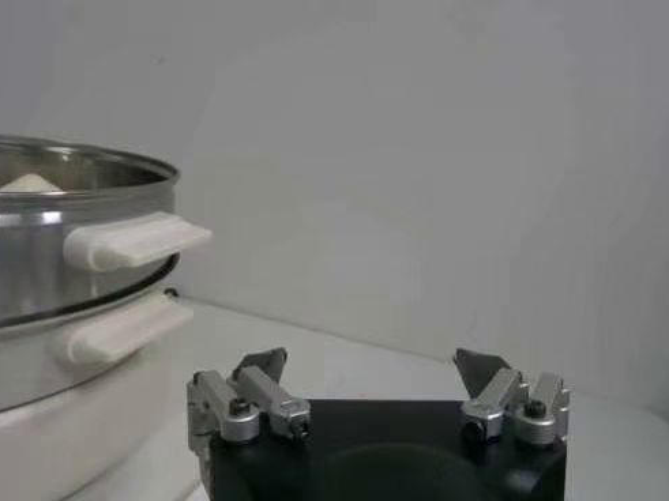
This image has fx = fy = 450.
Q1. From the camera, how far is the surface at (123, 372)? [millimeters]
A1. 331 mm

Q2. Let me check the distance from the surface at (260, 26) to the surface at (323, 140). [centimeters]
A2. 16 cm

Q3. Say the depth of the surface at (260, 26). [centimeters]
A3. 55 cm

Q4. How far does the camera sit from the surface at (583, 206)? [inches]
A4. 19 in

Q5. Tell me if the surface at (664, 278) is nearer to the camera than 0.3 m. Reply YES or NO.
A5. NO

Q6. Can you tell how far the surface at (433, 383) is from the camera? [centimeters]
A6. 53 cm

